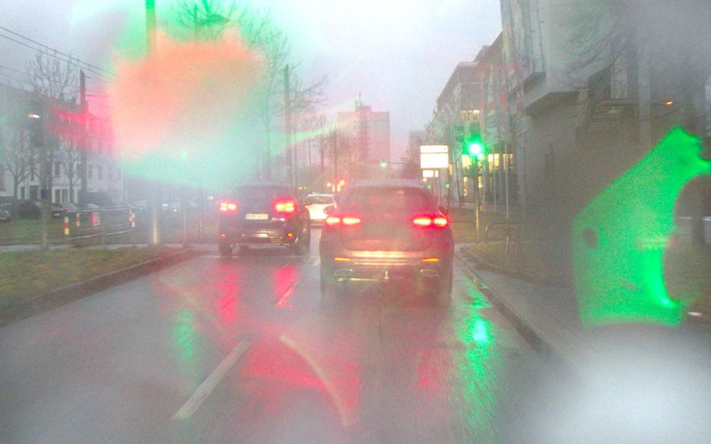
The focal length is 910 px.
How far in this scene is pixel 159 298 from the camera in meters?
12.9

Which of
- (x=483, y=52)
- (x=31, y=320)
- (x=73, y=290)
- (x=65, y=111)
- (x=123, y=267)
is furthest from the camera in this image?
(x=483, y=52)

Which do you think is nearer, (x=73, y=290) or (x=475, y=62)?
(x=73, y=290)

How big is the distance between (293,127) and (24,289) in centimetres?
4792

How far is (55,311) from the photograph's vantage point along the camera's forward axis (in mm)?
11656

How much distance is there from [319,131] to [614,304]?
14.1 feet

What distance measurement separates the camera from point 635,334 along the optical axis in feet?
30.1

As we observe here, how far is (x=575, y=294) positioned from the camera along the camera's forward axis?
12477 mm

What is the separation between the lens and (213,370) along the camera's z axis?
25.5ft

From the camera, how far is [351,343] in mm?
11775

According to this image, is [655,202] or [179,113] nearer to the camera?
[179,113]

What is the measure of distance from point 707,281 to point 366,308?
4568 millimetres

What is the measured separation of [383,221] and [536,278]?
144 inches

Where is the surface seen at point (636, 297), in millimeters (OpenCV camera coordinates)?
(3510, 898, 11266)

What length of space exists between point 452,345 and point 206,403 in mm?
5583

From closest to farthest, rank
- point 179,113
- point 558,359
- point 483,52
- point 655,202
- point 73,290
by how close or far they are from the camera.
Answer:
point 558,359, point 73,290, point 179,113, point 655,202, point 483,52

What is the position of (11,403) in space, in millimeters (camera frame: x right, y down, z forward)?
(-2431, 1221, 6638)

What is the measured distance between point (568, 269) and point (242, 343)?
7.00 m

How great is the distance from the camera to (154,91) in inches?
847

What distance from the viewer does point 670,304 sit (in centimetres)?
1065

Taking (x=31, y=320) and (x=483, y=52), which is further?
(x=483, y=52)

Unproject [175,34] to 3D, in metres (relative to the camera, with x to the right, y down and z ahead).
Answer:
(-6.43, -6.40, 32.86)

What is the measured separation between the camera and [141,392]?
7.01m
